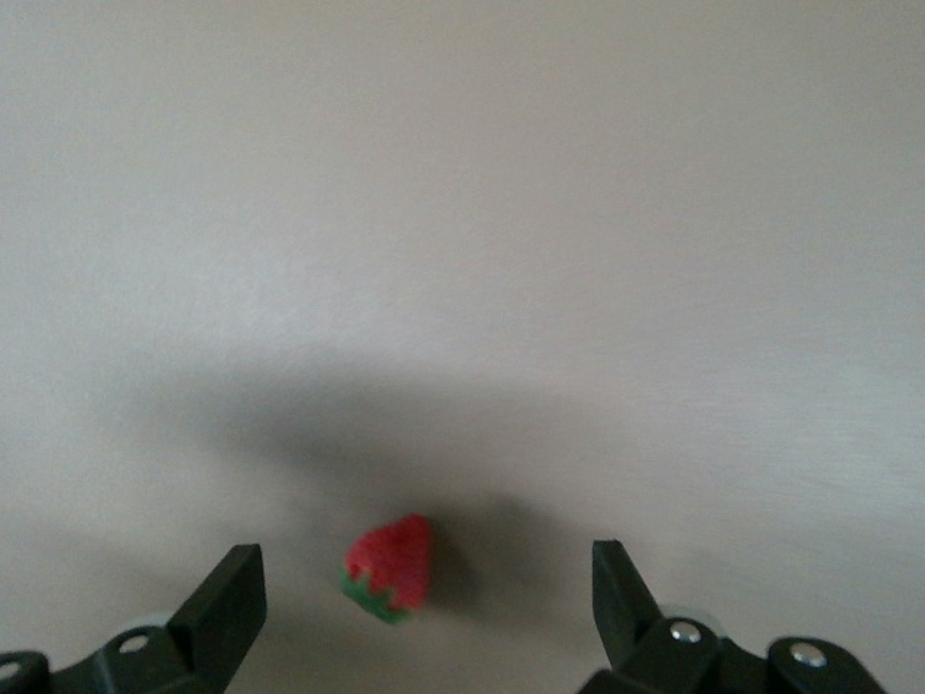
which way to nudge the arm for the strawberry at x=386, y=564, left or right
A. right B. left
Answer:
B.
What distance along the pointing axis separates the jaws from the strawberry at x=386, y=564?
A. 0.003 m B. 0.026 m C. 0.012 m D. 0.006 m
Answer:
B.
